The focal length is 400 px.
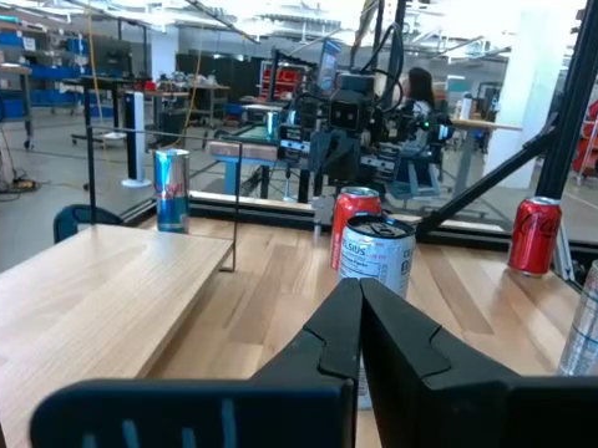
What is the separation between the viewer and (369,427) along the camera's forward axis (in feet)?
1.053

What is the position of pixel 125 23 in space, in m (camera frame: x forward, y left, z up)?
(4.252, 1.777, 2.065)

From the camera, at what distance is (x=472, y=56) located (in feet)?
13.750

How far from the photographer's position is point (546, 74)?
3.866 m

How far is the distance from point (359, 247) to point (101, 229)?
40.4 cm

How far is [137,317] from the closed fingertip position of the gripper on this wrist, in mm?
312

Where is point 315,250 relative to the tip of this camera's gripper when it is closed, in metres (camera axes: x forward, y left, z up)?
(0.577, -0.012, -0.025)

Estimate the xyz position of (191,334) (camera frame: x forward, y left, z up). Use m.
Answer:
(0.428, 0.112, -0.115)

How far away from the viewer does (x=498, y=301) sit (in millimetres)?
555

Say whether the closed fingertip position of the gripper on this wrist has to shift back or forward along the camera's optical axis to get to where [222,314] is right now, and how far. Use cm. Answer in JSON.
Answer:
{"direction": "forward", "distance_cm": 36.2}

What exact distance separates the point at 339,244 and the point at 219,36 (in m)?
4.287

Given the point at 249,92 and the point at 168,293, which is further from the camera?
the point at 249,92

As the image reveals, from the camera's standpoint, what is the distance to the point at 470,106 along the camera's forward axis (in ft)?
12.885

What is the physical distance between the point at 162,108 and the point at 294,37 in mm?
1616

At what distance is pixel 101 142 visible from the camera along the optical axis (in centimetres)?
541.1

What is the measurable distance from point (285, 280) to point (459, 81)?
4.418 m

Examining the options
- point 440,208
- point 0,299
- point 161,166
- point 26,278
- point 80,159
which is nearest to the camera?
point 0,299

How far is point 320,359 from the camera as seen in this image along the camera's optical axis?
0.207 ft

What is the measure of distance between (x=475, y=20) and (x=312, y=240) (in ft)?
14.202

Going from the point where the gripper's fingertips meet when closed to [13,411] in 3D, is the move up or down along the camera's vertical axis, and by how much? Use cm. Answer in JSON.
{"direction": "down", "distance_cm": 9.6}

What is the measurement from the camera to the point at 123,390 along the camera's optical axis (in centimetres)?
3.6

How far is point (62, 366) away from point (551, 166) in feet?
2.550

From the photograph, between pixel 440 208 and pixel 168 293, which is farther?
pixel 440 208

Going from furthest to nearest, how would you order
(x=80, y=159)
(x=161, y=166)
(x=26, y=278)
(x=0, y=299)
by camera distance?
1. (x=80, y=159)
2. (x=161, y=166)
3. (x=26, y=278)
4. (x=0, y=299)

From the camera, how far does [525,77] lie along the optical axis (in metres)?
3.947

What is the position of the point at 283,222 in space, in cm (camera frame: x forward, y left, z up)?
(79.2, 2.9, 0.3)

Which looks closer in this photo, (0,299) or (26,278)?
(0,299)
